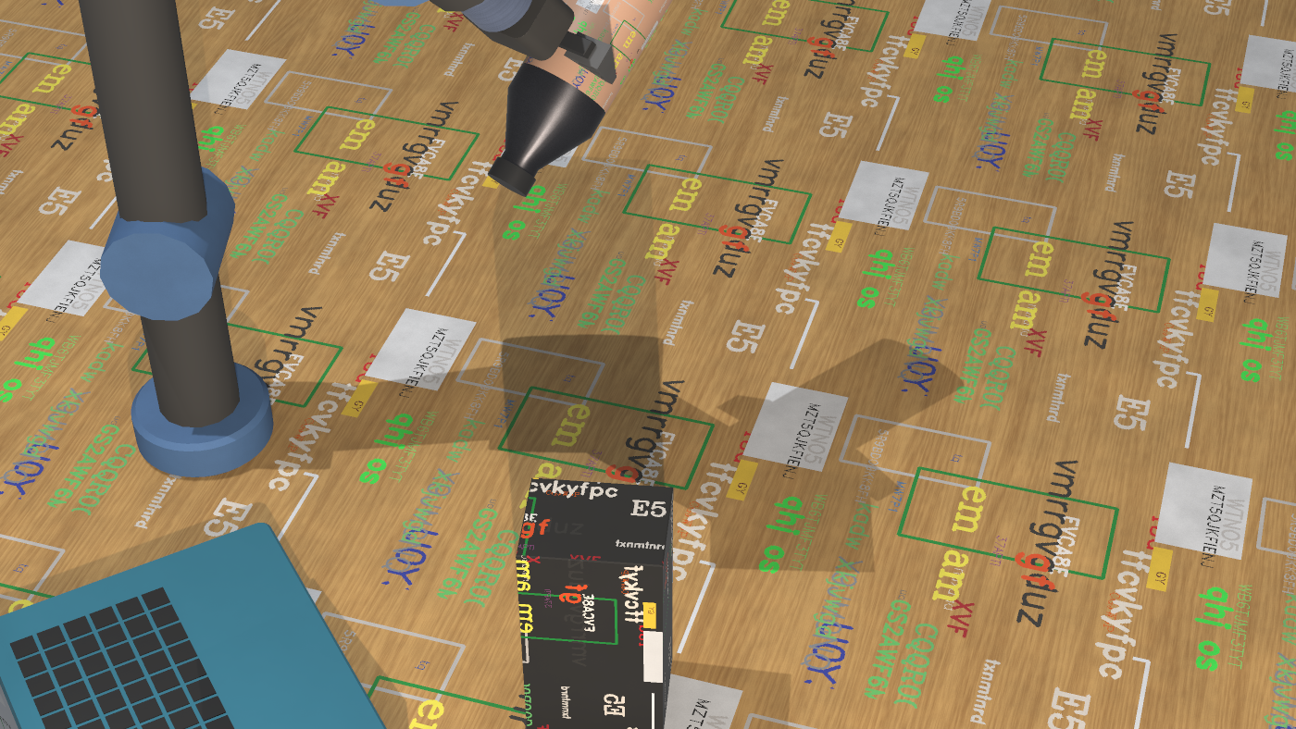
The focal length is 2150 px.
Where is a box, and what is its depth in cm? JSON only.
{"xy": [596, 604], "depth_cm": 136.1}
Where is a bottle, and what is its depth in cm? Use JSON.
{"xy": [569, 91], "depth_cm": 140.3}
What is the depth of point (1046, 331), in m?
1.760
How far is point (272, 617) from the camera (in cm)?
151.2
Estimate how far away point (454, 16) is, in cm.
212.5
